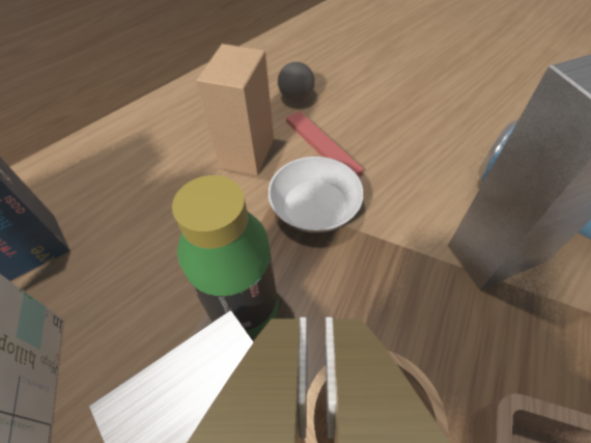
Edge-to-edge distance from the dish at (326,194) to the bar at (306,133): 0.008 m
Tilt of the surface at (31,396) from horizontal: 90°
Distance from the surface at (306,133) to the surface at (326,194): 0.068 m
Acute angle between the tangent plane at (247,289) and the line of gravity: 0°
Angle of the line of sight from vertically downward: 35°
